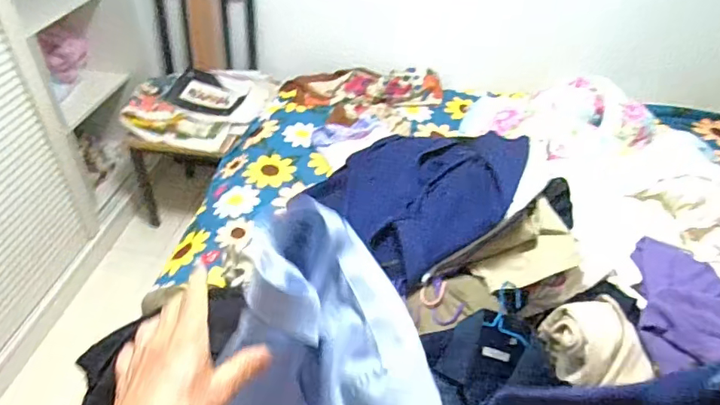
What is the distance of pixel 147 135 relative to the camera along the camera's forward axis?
180.7 centimetres

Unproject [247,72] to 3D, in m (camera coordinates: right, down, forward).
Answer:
(-0.448, -0.516, 2.032)

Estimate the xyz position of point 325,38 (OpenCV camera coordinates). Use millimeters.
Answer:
(-175, -837, 2613)

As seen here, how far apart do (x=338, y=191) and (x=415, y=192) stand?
0.192 m

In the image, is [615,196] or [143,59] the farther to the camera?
[143,59]

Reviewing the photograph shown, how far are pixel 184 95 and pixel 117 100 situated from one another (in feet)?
1.503

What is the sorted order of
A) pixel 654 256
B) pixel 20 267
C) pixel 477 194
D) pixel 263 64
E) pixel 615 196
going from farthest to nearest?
pixel 263 64 > pixel 20 267 > pixel 615 196 > pixel 654 256 > pixel 477 194

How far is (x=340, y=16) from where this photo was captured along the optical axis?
8.503 ft

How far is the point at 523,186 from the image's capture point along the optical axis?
1005 millimetres

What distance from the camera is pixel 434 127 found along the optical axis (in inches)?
69.30

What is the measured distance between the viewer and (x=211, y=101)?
1921mm

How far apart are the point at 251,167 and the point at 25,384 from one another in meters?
0.946

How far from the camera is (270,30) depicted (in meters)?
2.472

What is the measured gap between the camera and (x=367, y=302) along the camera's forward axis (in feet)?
1.763

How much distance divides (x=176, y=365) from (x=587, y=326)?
86.0 centimetres

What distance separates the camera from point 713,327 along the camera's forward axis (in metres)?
0.970

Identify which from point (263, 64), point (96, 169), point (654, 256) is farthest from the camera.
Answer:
point (263, 64)

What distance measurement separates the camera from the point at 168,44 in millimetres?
2006

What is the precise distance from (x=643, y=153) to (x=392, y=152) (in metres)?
0.721

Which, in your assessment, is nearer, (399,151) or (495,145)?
(495,145)

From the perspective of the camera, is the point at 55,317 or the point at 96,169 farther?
the point at 96,169

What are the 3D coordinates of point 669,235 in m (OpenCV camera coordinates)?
(0.738, 0.080, 1.220)

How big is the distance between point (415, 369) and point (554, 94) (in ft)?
4.358
